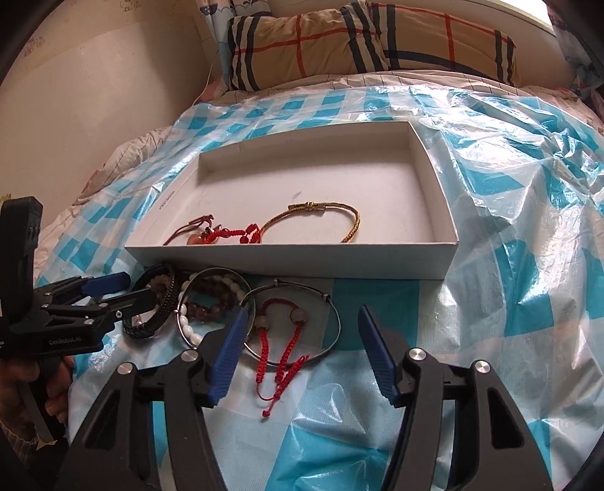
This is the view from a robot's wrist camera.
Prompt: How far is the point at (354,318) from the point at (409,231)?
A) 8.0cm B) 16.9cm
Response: A

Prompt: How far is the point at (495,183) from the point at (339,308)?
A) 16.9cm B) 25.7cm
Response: A

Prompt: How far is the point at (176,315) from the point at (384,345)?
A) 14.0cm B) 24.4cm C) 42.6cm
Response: A

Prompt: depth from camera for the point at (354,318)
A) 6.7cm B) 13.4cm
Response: B

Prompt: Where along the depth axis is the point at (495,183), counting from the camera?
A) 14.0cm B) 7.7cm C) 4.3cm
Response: A

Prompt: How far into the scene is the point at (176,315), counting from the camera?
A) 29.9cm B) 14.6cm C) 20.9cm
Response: B

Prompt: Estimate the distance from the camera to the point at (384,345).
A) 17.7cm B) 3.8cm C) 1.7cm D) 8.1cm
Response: D

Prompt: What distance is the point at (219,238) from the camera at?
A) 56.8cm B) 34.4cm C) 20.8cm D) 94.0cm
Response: C

